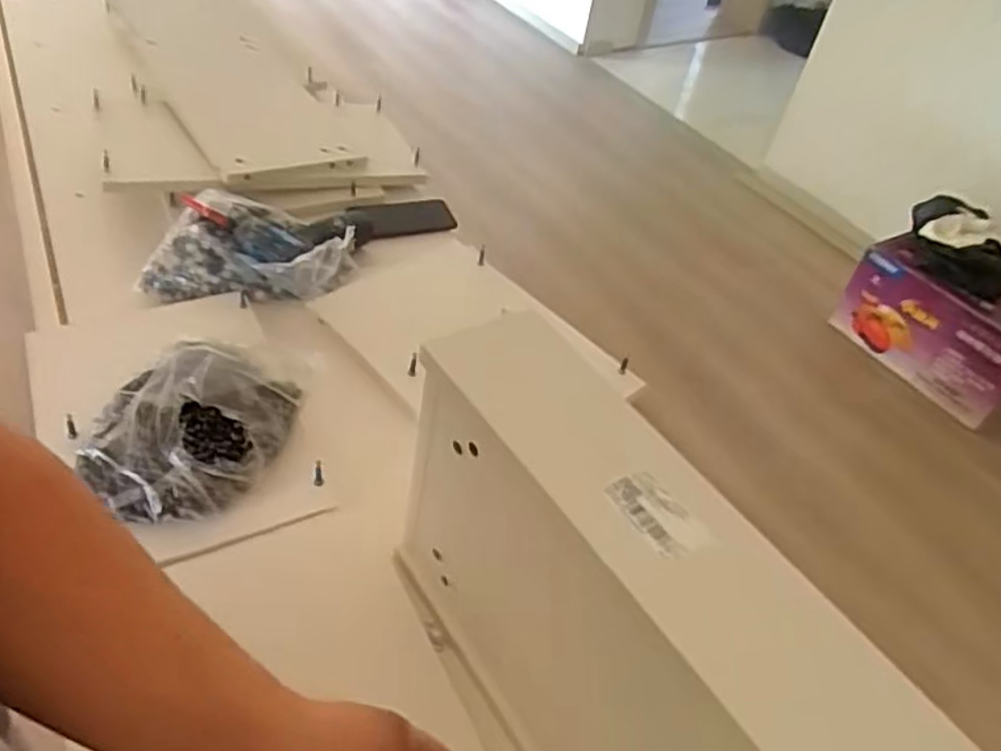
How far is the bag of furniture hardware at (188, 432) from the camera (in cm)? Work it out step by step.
Endpoints: (248, 353), (114, 515)
True size ≈ 21.5 cm
Apparent size = √((248 - 114)² + (515 - 353)²) = 210 px
Focal length ≈ 770 px
Depth = focal length × true size / apparent size = 770 × 21.5 / 210 = 78.8 cm
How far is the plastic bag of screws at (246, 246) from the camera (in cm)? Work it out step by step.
Endpoints: (142, 268), (354, 264)
True size ≈ 30.0 cm
Apparent size = √((354 - 142)² + (268 - 264)²) = 212 px
Depth = focal length × true size / apparent size = 770 × 30.0 / 212 = 109.0 cm
